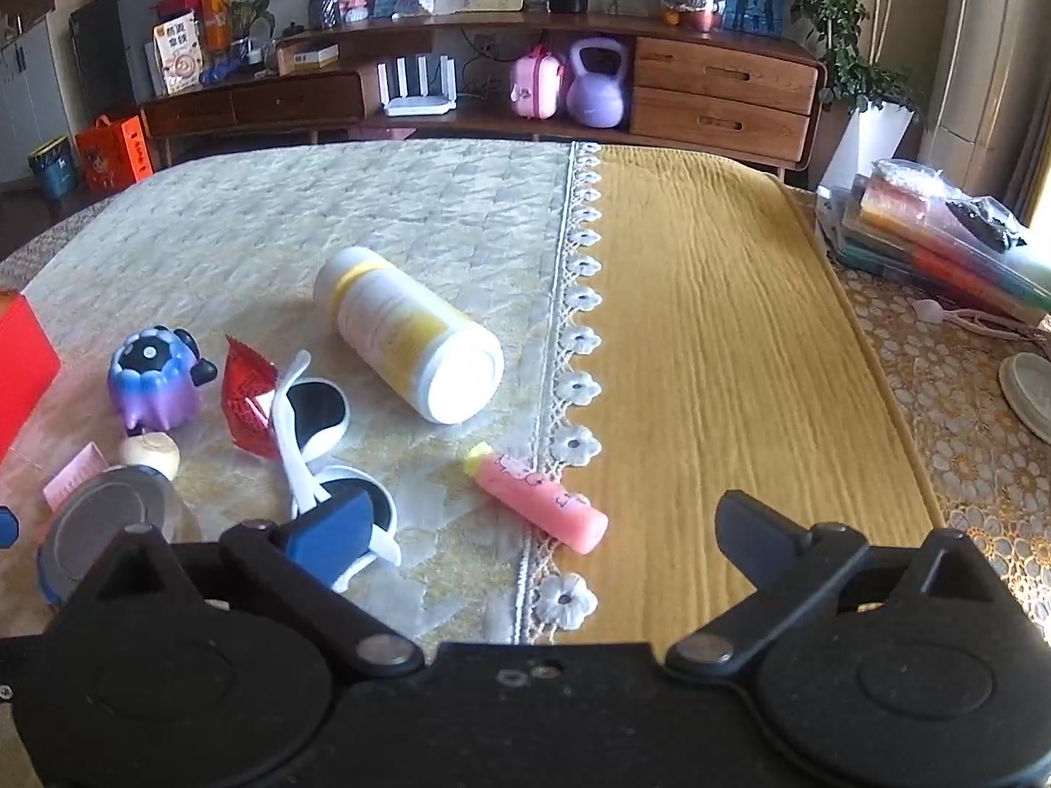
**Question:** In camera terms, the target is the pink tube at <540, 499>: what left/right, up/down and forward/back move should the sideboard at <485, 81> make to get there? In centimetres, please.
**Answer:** Right: 20.9 centimeters, down: 102.7 centimeters, back: 148.6 centimeters.

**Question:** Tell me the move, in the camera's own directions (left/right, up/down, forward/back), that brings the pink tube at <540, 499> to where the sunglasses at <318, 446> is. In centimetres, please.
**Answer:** Left: 9.6 centimeters, up: 1.3 centimeters, forward: 2.7 centimeters.

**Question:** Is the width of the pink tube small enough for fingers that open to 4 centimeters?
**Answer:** Yes.

